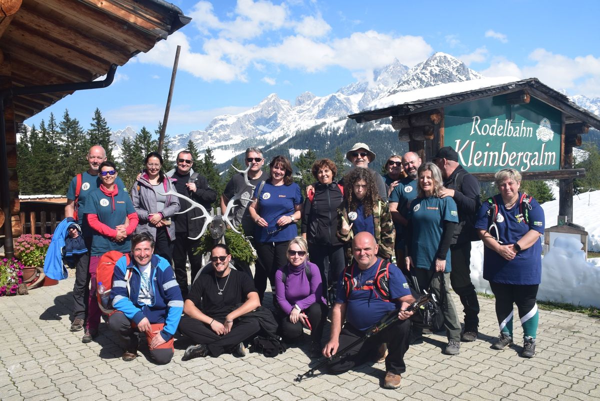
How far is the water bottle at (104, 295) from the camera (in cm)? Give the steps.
Edges: (99, 281), (109, 309)
True size ≈ 29.9 cm
Size in the image = sqrt((109 - 99)^2 + (309 - 281)^2) = 30 px
Focal length ≈ 430 px
Depth = focal length * true size / size in the image = 430 * 29.9 / 30 = 428.6 cm
